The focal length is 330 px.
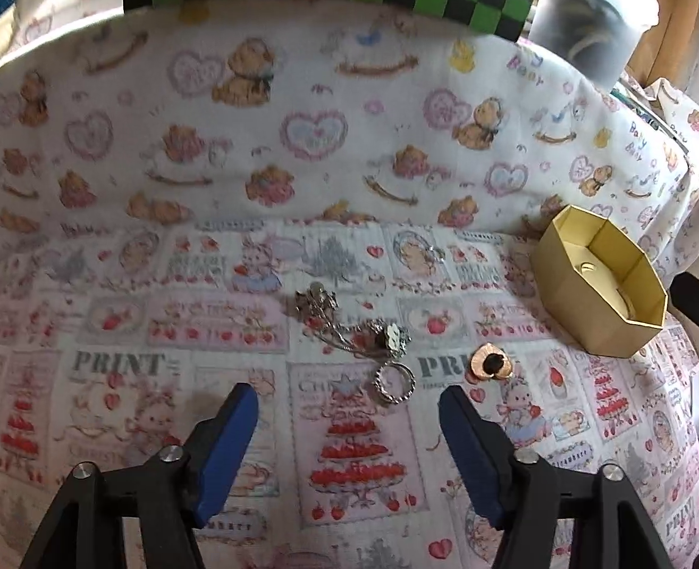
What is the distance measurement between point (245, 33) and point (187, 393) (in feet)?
0.536

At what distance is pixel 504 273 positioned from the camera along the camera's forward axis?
211 mm

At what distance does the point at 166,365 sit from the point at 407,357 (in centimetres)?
11.6

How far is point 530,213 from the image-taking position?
0.229 metres

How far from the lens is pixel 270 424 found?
12.4 centimetres

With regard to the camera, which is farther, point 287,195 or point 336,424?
point 287,195

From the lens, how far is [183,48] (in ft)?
0.355

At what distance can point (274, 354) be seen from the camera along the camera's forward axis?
14.5cm

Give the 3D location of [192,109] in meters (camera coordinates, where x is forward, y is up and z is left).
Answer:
(0.135, 0.090, 0.079)

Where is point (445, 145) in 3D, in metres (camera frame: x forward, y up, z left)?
(0.177, 0.083, -0.057)

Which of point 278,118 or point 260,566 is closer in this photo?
point 260,566

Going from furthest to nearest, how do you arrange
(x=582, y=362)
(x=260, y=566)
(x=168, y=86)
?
1. (x=582, y=362)
2. (x=168, y=86)
3. (x=260, y=566)

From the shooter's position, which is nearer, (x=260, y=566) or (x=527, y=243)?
(x=260, y=566)

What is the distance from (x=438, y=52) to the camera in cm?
13.0

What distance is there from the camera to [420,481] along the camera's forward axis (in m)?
0.118

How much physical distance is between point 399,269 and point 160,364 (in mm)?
142

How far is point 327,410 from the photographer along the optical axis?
0.133 meters

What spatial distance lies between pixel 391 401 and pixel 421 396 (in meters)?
0.016

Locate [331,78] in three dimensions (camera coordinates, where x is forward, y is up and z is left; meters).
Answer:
(0.139, 0.102, 0.008)

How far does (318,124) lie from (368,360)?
125mm

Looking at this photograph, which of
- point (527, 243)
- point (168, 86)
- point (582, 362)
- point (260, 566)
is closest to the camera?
point (260, 566)

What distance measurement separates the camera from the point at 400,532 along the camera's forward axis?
10.3 cm
